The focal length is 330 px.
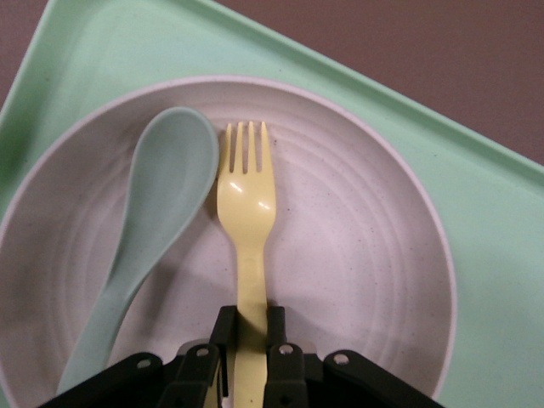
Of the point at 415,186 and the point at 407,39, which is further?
the point at 407,39

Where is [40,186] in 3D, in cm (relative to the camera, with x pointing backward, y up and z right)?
(-13.4, 0.8, -9.6)

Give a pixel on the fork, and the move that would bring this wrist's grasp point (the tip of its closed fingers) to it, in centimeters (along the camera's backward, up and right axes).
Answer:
(245, 195), offset (2.2, 6.4, -0.2)

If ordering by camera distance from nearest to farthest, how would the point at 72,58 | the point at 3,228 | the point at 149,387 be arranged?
the point at 149,387 → the point at 3,228 → the point at 72,58

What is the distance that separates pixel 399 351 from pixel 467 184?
0.090 metres

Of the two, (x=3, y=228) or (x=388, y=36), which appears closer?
(x=3, y=228)

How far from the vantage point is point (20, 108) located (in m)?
0.145

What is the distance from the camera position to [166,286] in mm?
161

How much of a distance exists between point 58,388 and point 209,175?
114mm

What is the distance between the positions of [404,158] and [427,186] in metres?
0.019

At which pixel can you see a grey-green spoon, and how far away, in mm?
[145, 229], 143 mm

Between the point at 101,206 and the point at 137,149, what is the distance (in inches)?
1.33

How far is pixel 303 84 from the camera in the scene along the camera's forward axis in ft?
0.529

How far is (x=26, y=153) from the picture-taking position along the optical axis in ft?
0.492

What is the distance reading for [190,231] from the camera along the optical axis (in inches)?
6.25

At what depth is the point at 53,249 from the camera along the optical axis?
14.5cm

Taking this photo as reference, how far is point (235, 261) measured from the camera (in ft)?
0.530

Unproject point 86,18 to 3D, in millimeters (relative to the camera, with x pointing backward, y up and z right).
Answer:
(-151, 87, -87)

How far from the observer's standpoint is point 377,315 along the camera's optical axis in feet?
0.533
